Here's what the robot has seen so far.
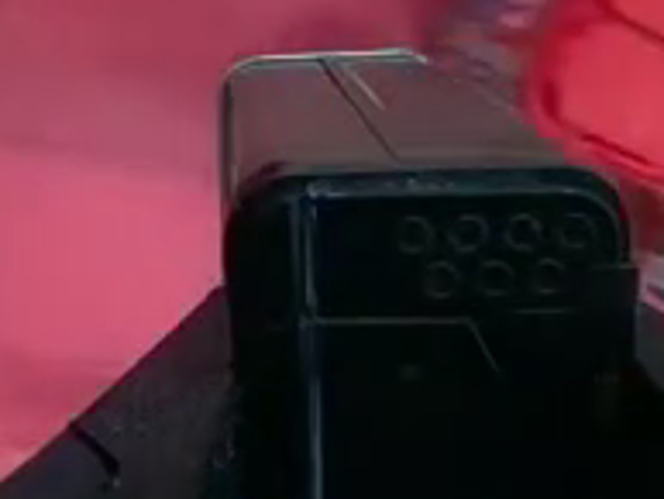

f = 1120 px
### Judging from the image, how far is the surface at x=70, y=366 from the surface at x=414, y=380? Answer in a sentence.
distance from the surface at x=70, y=366 to the surface at x=414, y=380 is roughly 23.0cm

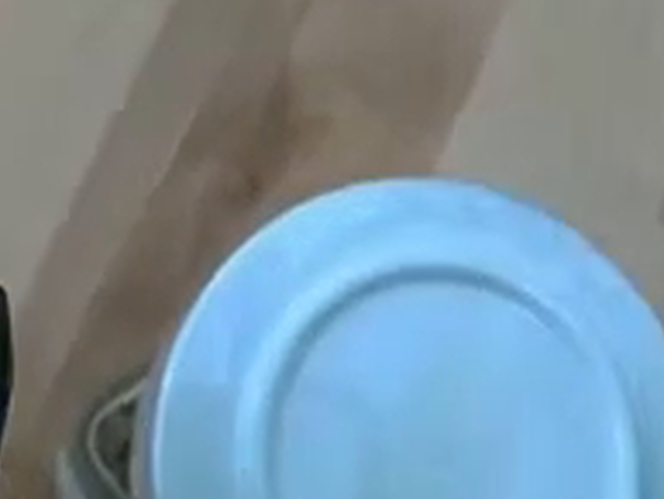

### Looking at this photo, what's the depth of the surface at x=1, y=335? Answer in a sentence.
The distance between the camera and the surface at x=1, y=335 comes out to 10.5cm.

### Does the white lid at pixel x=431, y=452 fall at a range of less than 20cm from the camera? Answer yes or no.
yes

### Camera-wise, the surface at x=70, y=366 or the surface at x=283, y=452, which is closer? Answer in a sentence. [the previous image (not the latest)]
Between the surface at x=70, y=366 and the surface at x=283, y=452, the lens is nearest to the surface at x=283, y=452.

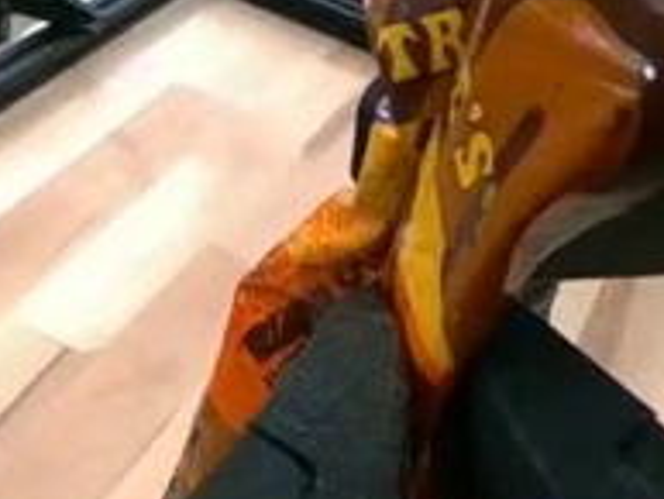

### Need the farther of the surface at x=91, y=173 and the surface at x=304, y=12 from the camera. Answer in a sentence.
Comparing how far the surface at x=91, y=173 and the surface at x=304, y=12 are from the camera, the farther is the surface at x=304, y=12.

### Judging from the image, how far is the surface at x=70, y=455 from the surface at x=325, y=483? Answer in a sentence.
Between the surface at x=70, y=455 and the surface at x=325, y=483, the distance is 37.7cm.

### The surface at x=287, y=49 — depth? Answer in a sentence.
The distance between the camera and the surface at x=287, y=49 comes out to 69.2cm.

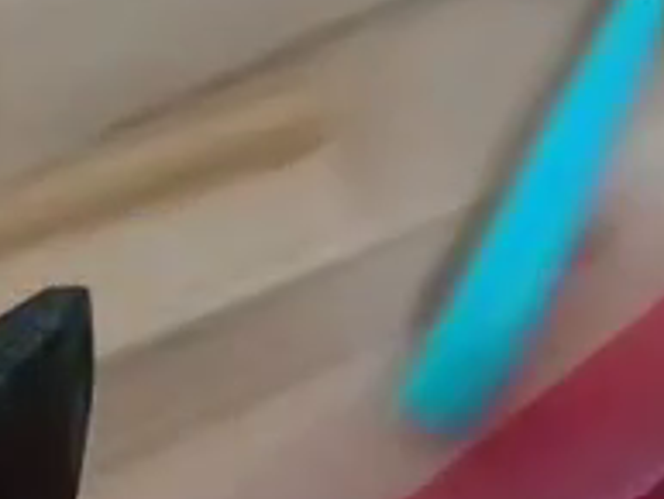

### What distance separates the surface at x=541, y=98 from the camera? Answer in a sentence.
The scene depth at the surface at x=541, y=98 is 25.1cm.

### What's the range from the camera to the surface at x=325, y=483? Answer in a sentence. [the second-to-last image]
Relative to the camera, the surface at x=325, y=483 sits at a depth of 6.8cm.

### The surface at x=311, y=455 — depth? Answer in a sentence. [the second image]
From where the picture was taken, the surface at x=311, y=455 is about 8.3cm away.

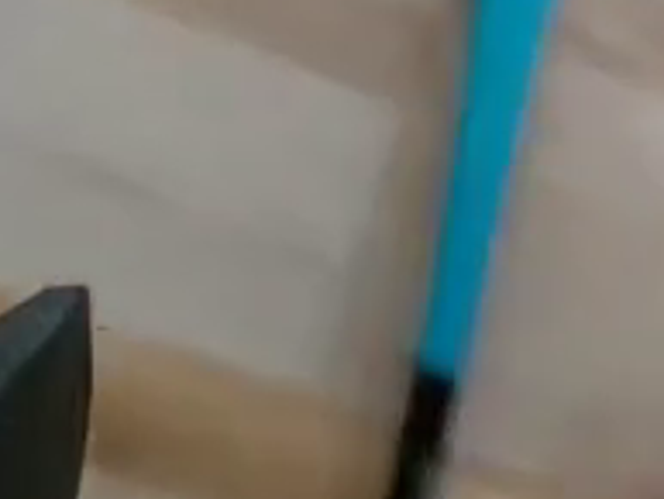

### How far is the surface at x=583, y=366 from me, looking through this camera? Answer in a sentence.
Judging by eye, the surface at x=583, y=366 is 12.7cm from the camera.

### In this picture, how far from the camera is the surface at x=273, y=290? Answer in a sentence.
The estimated depth of the surface at x=273, y=290 from the camera is 12.2cm.

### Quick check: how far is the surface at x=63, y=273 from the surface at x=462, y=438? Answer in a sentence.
The real-world distance between the surface at x=63, y=273 and the surface at x=462, y=438 is approximately 4.7cm.

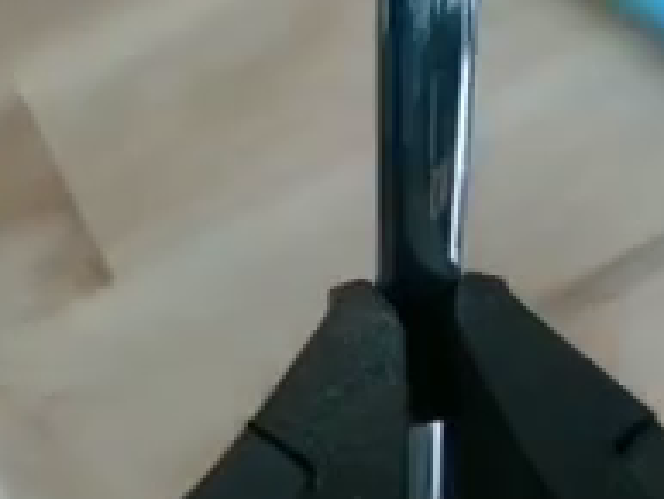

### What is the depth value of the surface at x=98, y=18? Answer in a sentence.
The surface at x=98, y=18 appears at a camera distance of 20.0cm.

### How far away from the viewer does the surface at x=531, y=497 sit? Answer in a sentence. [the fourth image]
The distance between the camera and the surface at x=531, y=497 comes out to 21.0cm.

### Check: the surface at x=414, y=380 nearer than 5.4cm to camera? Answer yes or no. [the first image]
no

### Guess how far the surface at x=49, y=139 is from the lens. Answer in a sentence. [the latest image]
Looking through the camera, the surface at x=49, y=139 is about 20.1cm away.

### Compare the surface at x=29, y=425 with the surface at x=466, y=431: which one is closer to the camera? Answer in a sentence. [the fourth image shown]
The nearer to the camera, of the surface at x=29, y=425 and the surface at x=466, y=431, is the surface at x=29, y=425.

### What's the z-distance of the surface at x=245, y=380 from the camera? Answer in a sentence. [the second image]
The distance from the camera to the surface at x=245, y=380 is 8.4cm.

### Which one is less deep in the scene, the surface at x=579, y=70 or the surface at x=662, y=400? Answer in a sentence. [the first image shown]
Of the surface at x=579, y=70 and the surface at x=662, y=400, nearest the camera position is the surface at x=662, y=400.

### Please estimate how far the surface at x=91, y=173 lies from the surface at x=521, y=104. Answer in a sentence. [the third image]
From the surface at x=91, y=173 to the surface at x=521, y=104 it is 48.8cm.

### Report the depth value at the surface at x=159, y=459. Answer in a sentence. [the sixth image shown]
The camera is separated from the surface at x=159, y=459 by 20.4cm.

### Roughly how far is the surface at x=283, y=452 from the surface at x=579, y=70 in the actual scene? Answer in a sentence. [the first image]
A string stretched from the surface at x=283, y=452 to the surface at x=579, y=70 would measure 14.4cm.

